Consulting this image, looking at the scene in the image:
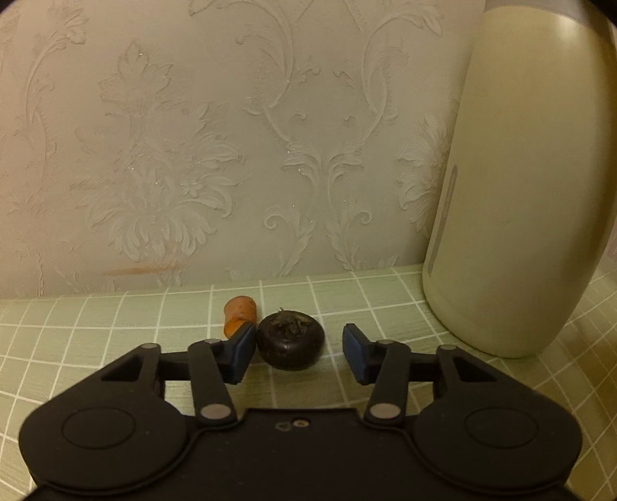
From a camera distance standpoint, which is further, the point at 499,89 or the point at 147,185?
the point at 147,185

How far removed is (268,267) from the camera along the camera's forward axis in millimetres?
240

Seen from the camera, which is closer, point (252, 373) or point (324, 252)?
point (252, 373)

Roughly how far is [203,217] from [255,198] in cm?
4.3

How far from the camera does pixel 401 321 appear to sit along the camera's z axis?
189mm

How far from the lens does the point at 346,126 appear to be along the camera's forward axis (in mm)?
189

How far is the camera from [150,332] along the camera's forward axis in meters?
0.172

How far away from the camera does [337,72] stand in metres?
0.166

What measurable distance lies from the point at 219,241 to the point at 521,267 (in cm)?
20.9

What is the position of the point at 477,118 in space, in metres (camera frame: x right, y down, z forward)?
(0.098, -0.080, 0.124)

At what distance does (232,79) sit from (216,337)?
0.169 m

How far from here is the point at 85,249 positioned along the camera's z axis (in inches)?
7.77

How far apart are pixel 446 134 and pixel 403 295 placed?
0.139m

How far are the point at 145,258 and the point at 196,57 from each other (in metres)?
0.161

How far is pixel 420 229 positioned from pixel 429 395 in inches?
6.13

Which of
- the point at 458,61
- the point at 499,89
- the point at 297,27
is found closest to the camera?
the point at 499,89

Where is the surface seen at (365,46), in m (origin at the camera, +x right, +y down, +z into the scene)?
(0.044, -0.152, 0.157)

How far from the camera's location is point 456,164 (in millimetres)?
153

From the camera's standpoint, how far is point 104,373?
0.223ft

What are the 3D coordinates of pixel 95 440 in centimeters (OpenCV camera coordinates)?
(-4.5, 3.9, 4.0)

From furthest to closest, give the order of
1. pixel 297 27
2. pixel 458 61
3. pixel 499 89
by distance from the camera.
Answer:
pixel 458 61
pixel 297 27
pixel 499 89

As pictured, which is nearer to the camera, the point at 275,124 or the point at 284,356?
the point at 284,356

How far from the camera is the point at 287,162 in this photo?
0.197 m
